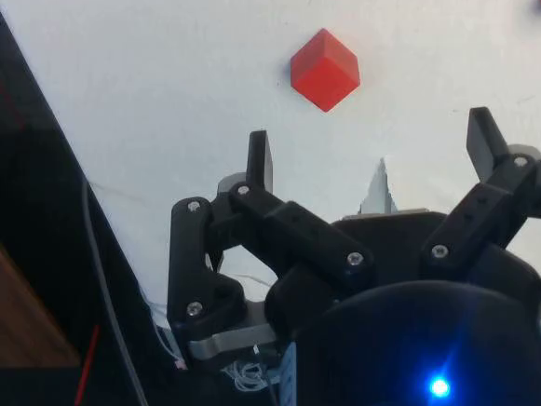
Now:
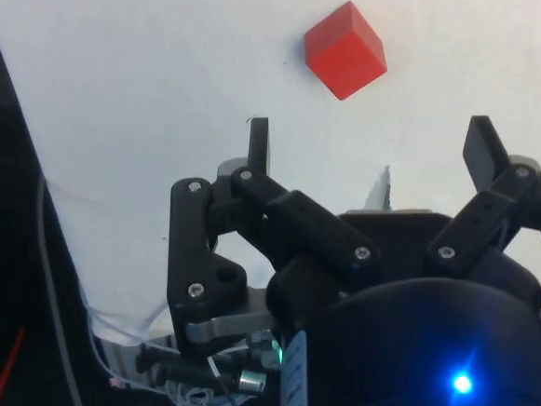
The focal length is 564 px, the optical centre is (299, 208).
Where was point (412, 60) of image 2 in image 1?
[387, 68]
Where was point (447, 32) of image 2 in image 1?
[412, 41]
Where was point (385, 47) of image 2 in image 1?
[361, 60]
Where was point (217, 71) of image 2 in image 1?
[223, 97]
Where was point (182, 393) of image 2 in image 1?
[237, 369]
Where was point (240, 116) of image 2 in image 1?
[248, 131]
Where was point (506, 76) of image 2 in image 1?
[472, 71]
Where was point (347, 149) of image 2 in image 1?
[345, 148]
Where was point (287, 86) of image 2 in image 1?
[283, 102]
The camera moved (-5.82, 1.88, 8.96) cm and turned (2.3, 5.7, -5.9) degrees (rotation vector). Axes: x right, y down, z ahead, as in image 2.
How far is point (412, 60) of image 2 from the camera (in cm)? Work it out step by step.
Same point in image 1: (387, 68)
Lens distortion: small
With the camera's turn undone = (387, 68) rotated by (-2.3, -5.7, 5.9) degrees = (342, 100)
Parallax in x = 342 − 412 = -70 px
Pixels from centre = 342 − 299 = 43 px
Depth = (focal length × move right − pixels from centre × move ahead) ÷ parallax = (564 × (-5.82) − 43 × 8.96) ÷ (-70) = (-3282.48 − 385.28) ÷ (-70) = -3667.76 ÷ (-70) = 52.4 cm
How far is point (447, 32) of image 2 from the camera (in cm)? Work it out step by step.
Same point in image 1: (412, 41)
Lens distortion: small
With the camera's turn undone = (412, 41) rotated by (-2.3, -5.7, 5.9) degrees = (369, 77)
Parallax in x = 369 − 447 = -78 px
Pixels from centre = 369 − 299 = 70 px
Depth = (focal length × move right − pixels from centre × move ahead) ÷ parallax = (564 × (-5.82) − 70 × 8.96) ÷ (-78) = (-3282.48 − 627.2) ÷ (-78) = -3909.68 ÷ (-78) = 50.1 cm
